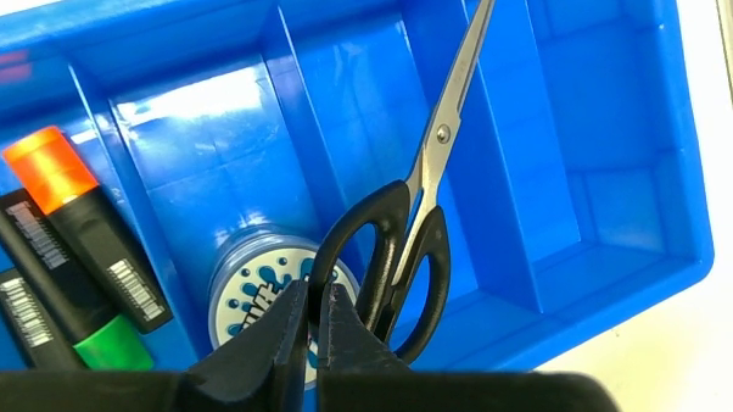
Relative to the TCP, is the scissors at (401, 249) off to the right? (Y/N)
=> Y
